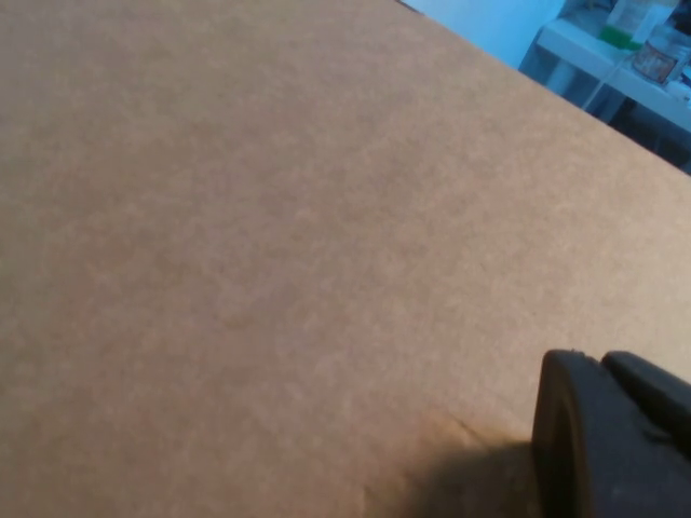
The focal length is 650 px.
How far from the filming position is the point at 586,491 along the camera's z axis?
0.074m

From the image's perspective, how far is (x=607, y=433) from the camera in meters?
0.088

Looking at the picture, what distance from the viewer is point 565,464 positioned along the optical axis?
0.324ft

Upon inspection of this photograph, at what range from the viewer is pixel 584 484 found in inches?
3.01

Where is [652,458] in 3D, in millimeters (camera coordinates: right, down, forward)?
(39, 24, 82)

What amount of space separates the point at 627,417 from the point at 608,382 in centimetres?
1.2

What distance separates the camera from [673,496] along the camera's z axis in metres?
0.073

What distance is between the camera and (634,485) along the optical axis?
0.075 metres

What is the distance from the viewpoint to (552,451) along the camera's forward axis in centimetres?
10.7

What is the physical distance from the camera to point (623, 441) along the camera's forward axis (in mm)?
86

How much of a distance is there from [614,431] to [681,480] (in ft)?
0.042

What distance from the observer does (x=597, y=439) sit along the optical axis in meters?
0.086

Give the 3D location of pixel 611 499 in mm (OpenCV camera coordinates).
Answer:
(30, 25, 72)

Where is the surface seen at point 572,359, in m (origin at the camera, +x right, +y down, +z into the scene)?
(0.041, 0.016, 0.114)
